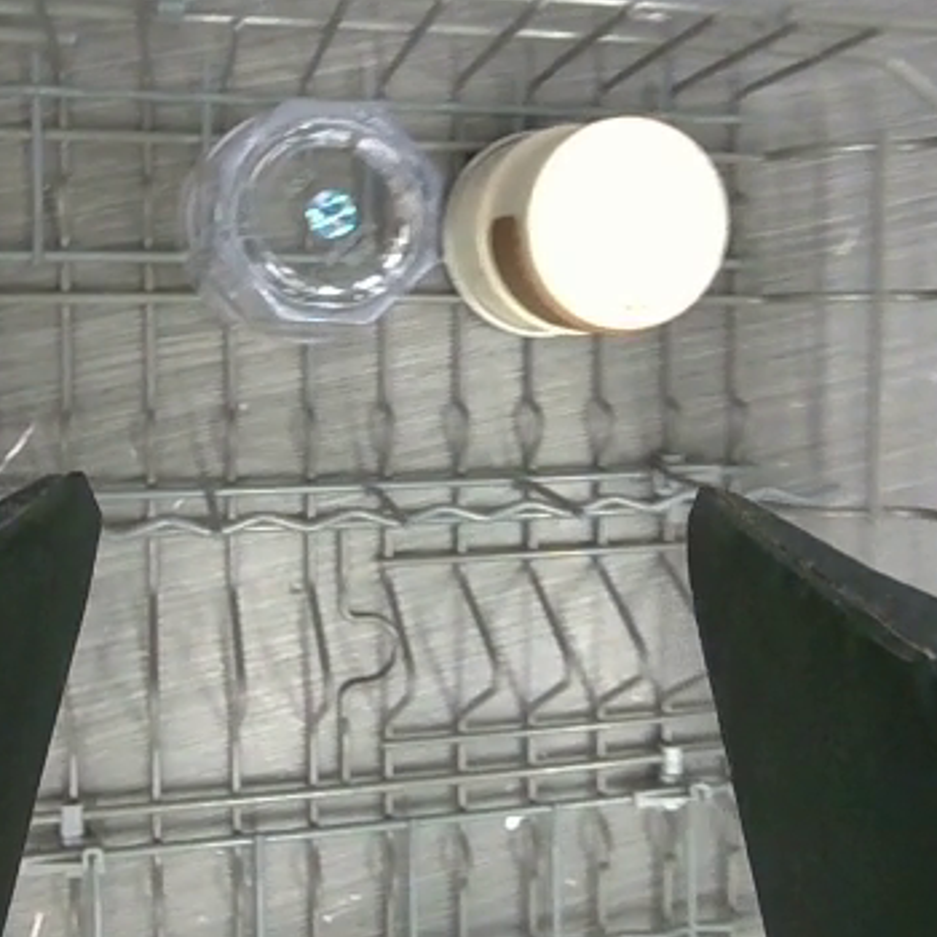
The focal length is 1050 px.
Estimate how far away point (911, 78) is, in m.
0.440
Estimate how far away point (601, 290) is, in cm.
31.7
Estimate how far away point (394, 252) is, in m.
0.302
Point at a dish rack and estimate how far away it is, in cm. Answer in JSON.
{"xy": [384, 756], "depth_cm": 40.3}
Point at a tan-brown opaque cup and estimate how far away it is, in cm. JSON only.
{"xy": [584, 231], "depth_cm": 31.4}
